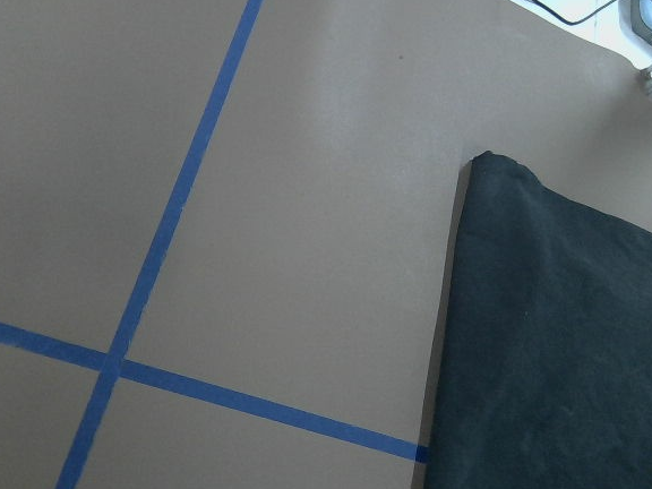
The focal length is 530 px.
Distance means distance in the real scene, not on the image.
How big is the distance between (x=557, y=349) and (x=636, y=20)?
556 millimetres

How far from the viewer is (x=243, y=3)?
0.381 metres

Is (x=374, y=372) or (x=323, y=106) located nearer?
(x=374, y=372)

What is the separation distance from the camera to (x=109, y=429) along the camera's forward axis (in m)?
0.275

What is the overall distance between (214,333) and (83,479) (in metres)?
0.100

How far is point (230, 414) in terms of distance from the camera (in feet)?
0.980

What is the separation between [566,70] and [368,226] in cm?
26.7

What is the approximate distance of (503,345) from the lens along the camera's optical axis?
1.212ft

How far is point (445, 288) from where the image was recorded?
37.5 centimetres

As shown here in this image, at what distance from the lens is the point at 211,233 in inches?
12.78

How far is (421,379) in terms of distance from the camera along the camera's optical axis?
1.140 ft

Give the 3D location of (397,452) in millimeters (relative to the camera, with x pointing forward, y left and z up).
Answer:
(328, -45, -130)

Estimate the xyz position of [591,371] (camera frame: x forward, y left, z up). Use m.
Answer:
(0.392, -0.196, -0.094)

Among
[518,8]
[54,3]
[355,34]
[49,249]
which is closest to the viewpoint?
[49,249]

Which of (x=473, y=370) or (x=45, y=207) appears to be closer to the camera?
(x=45, y=207)

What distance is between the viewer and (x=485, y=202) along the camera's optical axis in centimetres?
39.9

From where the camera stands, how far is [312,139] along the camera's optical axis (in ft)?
1.213

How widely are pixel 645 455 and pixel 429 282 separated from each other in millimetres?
209

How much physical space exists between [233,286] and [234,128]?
0.108m

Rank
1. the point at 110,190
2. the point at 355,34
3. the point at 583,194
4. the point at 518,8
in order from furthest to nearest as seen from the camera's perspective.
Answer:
the point at 518,8 → the point at 583,194 → the point at 355,34 → the point at 110,190

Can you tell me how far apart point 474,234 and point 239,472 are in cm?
22.9

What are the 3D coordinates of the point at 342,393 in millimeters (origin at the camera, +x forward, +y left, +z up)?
(326, -10, -92)

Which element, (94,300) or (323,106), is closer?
(94,300)
